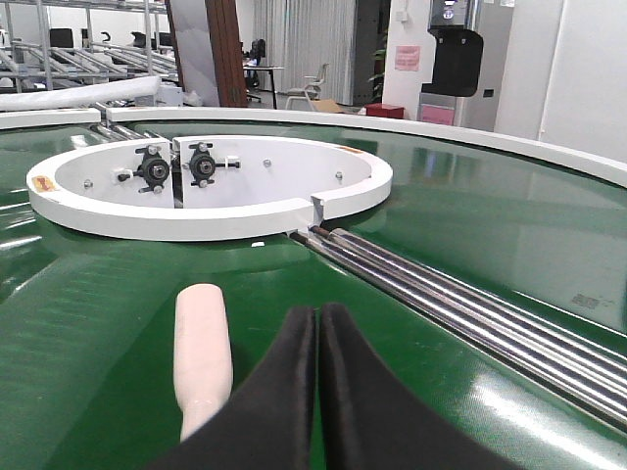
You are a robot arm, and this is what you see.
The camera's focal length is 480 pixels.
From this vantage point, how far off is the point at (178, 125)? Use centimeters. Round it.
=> 154 centimeters.
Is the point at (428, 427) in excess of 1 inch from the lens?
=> Yes.
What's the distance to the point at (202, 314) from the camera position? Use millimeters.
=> 377 millimeters.
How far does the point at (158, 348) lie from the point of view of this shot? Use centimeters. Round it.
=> 43 centimeters.
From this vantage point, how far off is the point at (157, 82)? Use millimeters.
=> 1925 millimeters.
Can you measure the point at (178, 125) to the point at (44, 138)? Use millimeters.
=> 405 millimeters.
